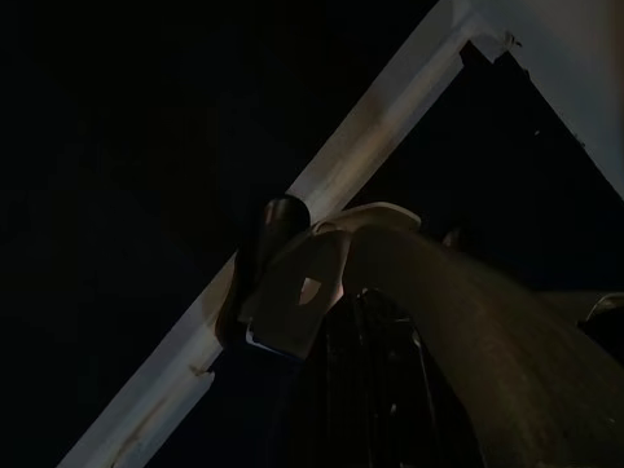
Input: Estimate depth: the spot at (351, 145). (Unit: cm)
Output: Maybe 67.6 centimetres.
Input: Looking at this photo, is the spot at (369, 307) or the spot at (202, 338) farther from where the picture was taken?
Output: The spot at (202, 338) is further away.
Input: From the camera, how far is the spot at (439, 21) in cm?
Output: The depth is 66.9 centimetres.
Input: How far does the camera sit from the spot at (69, 438) in cm?
Output: Estimated at 66.9 centimetres.
Input: So how far away from us is the spot at (78, 287) in this picture in cm?
Output: The camera is 63.6 centimetres from the spot at (78, 287).
Input: I'd like the distance from the camera to the spot at (505, 335). (Unit: cm)
Output: Estimated at 11.5 centimetres.
